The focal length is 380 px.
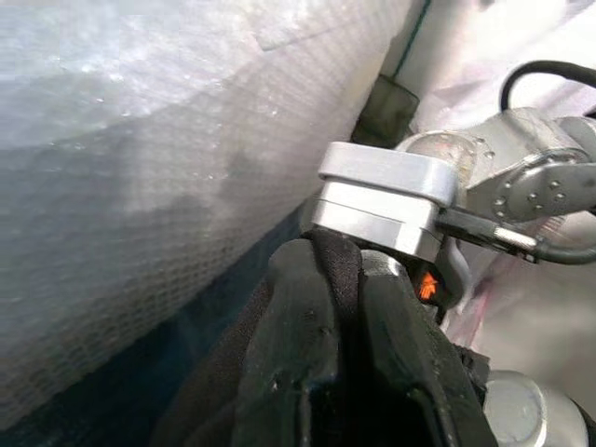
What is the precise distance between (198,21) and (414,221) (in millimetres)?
111

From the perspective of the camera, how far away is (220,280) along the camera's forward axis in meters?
0.30

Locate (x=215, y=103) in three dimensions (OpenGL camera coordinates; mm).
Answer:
(-39, 55, -174)

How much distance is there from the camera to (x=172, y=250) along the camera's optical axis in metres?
0.21

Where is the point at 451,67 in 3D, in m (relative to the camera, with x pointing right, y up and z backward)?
(0.189, 0.196, -0.474)

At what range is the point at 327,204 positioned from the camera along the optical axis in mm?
132

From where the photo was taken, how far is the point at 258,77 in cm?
19.0

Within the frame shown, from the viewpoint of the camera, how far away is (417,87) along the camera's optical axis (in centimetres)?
52.0

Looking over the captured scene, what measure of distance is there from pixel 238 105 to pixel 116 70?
0.07 meters

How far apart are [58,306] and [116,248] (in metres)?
0.04

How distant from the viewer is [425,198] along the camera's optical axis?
0.12m

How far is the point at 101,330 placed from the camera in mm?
204

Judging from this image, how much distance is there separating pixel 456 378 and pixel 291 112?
0.20 metres

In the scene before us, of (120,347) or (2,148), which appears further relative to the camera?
(120,347)

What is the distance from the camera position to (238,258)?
1.012 ft

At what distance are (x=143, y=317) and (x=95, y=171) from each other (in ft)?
0.39

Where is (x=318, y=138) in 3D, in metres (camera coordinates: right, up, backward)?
(0.013, 0.067, -0.302)

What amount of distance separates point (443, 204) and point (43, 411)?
9.32 inches

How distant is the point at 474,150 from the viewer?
183mm

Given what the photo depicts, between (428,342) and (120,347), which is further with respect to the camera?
(120,347)

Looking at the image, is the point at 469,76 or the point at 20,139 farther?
the point at 469,76

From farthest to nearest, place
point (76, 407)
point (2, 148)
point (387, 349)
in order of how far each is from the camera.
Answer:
1. point (76, 407)
2. point (2, 148)
3. point (387, 349)

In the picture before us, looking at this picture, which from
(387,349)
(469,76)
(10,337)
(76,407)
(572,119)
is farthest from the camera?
(469,76)
